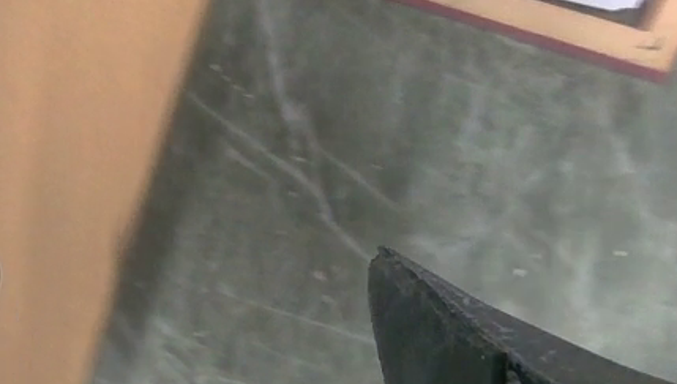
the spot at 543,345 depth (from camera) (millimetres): 98
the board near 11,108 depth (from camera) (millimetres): 204
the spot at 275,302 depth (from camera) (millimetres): 391
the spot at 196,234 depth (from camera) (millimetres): 410
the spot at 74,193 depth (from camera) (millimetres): 174
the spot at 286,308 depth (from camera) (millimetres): 389
